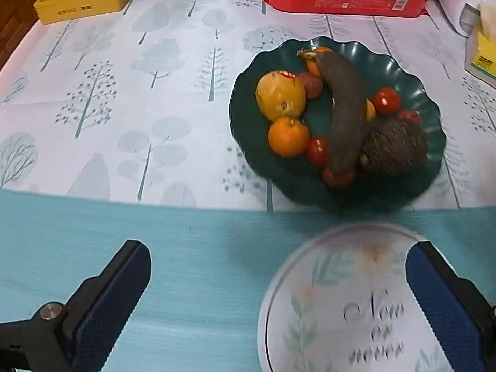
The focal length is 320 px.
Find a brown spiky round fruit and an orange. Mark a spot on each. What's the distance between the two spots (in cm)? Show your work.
Brown spiky round fruit: at (396, 144), depth ≈ 27.7 cm
Orange: at (288, 137), depth ≈ 30.0 cm
Difference across the image ≈ 9.8 cm
Depth difference = 30.0 − 27.7 = 2.3 cm
Distance = √(difference across the image² + depth difference²) = √(9.8² + 2.3²) = 10.1 cm
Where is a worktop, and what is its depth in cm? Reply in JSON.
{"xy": [96, 95], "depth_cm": 35.6}
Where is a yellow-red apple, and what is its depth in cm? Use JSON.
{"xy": [280, 94], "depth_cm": 30.8}
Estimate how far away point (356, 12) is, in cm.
47.5
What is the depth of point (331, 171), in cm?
27.9
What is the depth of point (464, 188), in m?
0.322
